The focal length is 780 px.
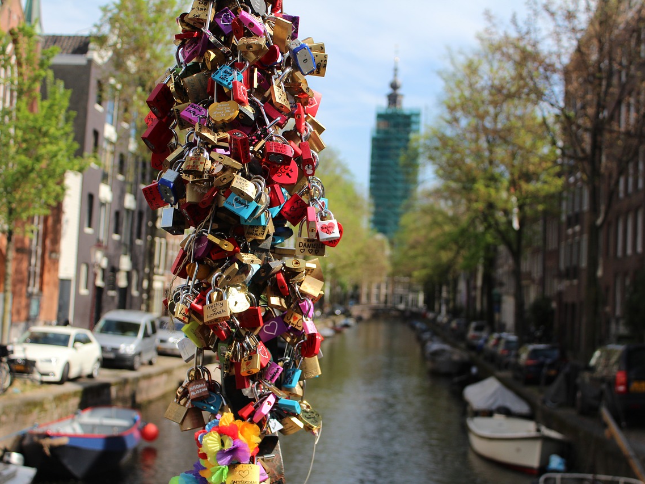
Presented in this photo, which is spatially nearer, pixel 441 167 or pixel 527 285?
pixel 441 167

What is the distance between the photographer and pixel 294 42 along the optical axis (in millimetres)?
4086

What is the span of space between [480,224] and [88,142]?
2244cm

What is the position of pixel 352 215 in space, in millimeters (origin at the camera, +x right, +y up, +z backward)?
(2733, 2372, -71245)

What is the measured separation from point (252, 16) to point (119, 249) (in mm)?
45306

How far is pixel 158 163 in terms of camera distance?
4.24 metres

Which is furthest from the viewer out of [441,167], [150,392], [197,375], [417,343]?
[417,343]

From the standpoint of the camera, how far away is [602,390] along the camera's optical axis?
20018mm

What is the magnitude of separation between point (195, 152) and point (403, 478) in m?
17.1

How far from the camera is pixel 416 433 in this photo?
25979 mm

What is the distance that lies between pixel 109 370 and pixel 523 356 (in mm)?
16443

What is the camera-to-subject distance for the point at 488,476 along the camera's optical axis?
20039 mm

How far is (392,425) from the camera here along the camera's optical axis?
89.6 ft

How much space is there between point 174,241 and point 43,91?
21106mm

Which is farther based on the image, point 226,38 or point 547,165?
point 547,165

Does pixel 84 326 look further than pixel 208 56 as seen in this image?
Yes

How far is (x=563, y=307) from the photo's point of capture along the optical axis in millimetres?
59592

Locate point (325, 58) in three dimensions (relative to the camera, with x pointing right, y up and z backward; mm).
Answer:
(18, 984, -4195)

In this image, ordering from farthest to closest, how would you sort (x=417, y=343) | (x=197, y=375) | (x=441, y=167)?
(x=417, y=343), (x=441, y=167), (x=197, y=375)

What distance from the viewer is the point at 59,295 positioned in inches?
1517

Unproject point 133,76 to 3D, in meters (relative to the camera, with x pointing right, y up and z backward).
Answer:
(-7.83, 6.82, -32.42)

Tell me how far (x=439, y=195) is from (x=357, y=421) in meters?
19.9

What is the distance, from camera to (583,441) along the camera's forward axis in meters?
18.4
